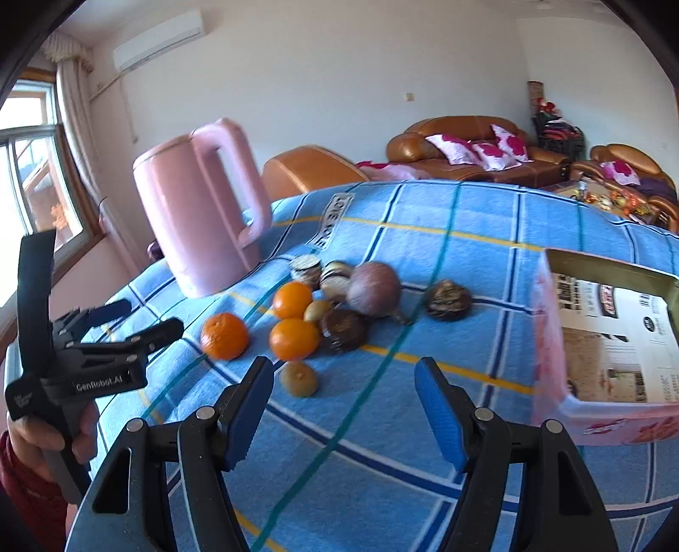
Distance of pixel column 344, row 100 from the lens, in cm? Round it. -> Roughly 187 centimeters.
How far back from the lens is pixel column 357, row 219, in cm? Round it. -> Roughly 32 centimeters.
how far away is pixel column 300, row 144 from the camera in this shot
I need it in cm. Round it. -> Roughly 197 centimeters.
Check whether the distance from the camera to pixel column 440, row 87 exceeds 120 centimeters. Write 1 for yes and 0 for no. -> 1
